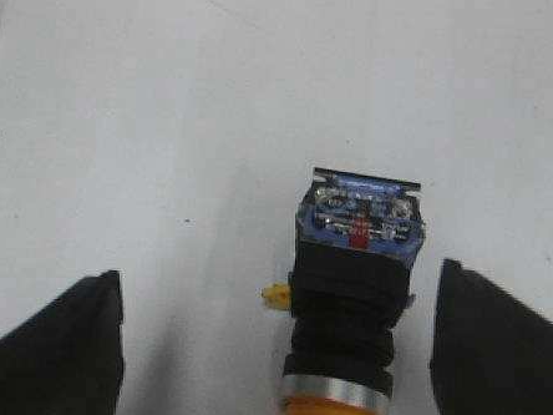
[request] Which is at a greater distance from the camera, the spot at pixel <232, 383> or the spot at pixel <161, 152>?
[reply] spot at pixel <161, 152>
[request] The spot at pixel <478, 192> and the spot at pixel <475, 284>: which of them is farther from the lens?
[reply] spot at pixel <478, 192>
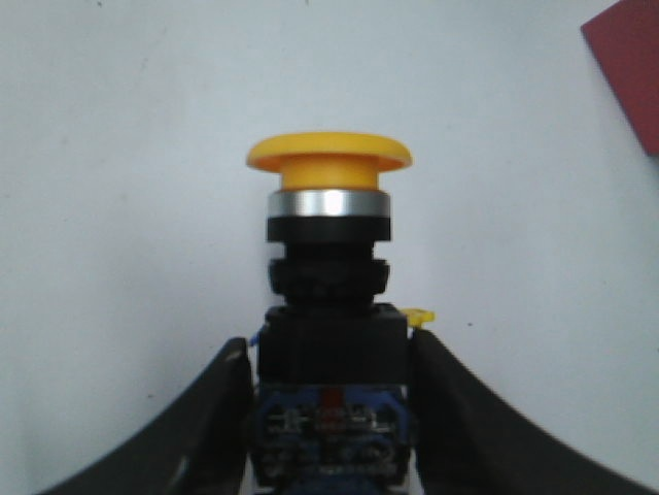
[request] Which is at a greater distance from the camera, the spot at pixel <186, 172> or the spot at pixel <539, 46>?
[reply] spot at pixel <539, 46>
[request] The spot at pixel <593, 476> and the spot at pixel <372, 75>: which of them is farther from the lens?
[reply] spot at pixel <372, 75>
